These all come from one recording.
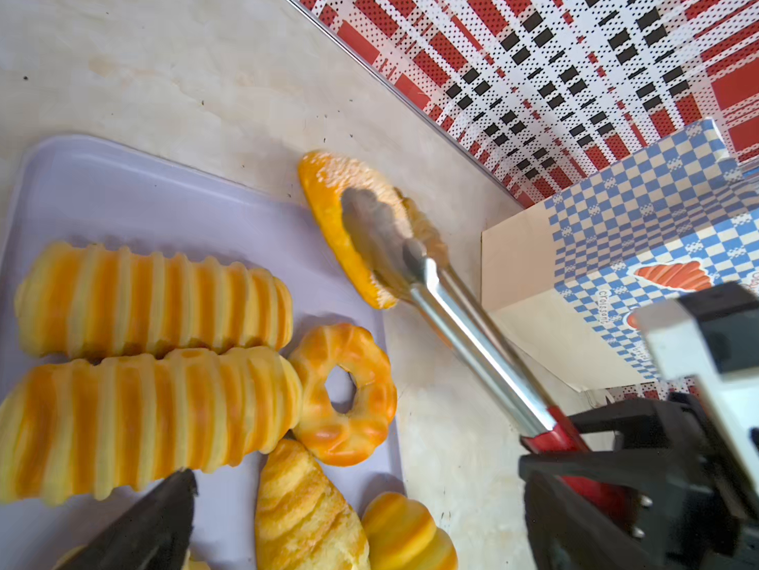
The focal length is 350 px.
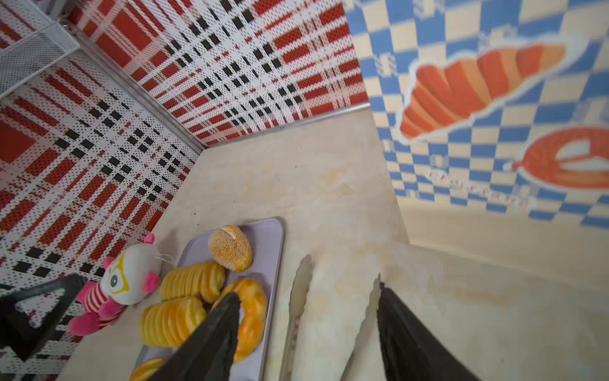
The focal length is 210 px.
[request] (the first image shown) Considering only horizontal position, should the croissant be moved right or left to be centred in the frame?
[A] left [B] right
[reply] B
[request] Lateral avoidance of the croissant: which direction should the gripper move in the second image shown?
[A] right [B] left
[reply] B
